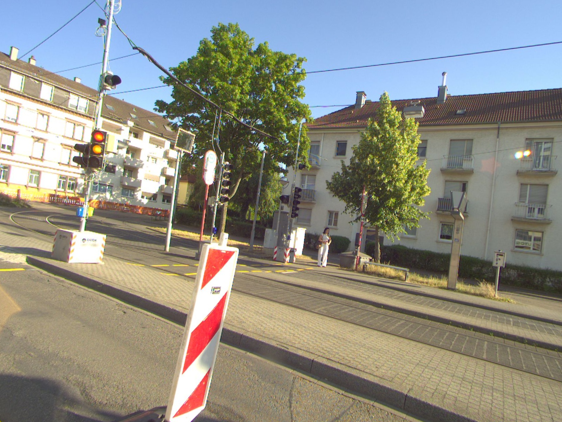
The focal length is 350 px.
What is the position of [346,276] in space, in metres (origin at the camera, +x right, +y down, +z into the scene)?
(2.45, 2.38, 12.84)

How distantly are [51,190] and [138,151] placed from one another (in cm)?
1310

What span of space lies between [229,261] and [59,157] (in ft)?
136

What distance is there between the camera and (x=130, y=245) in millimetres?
13453

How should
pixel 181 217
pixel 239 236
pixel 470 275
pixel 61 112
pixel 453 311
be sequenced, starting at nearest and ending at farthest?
pixel 453 311
pixel 470 275
pixel 239 236
pixel 181 217
pixel 61 112

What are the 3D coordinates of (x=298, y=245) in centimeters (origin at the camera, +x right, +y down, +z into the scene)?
(96, 181, 1845)

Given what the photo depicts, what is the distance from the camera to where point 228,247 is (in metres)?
17.9

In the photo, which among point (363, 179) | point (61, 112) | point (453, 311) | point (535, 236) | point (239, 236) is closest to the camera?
point (453, 311)

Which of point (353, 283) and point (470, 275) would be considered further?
point (470, 275)

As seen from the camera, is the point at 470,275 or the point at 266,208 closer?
the point at 470,275

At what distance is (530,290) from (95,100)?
21030mm

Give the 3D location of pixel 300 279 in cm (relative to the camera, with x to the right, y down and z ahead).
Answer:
(61, 205, 1076)

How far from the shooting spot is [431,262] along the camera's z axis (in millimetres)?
20814

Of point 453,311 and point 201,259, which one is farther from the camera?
point 201,259

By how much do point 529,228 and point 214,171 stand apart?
20470 mm

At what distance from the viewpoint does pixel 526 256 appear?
21.3 meters

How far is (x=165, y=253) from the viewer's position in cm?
1280

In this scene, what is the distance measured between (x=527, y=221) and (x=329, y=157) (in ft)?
49.7

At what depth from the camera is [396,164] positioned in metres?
13.5

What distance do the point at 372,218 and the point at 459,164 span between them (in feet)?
42.1

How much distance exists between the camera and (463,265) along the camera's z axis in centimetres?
1937

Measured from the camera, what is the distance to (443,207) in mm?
23620

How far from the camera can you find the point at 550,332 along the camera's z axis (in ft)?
26.0
